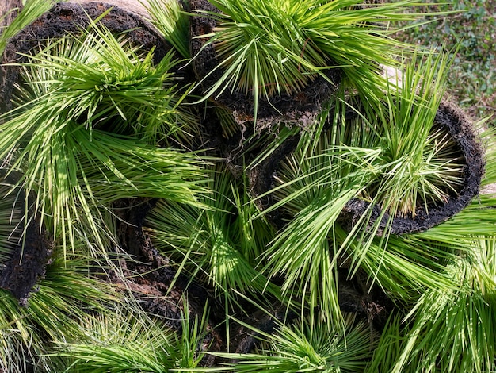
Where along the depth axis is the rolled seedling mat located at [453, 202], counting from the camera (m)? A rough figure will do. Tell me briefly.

It's roughly 1.03 m from the lens.

